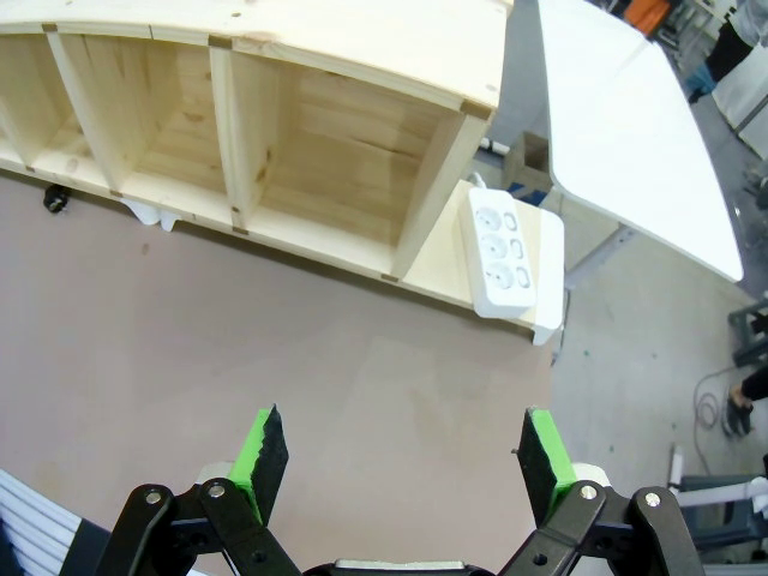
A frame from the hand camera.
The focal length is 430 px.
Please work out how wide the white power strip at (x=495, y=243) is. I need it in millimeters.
80 mm
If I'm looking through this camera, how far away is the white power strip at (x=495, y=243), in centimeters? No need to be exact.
54 cm
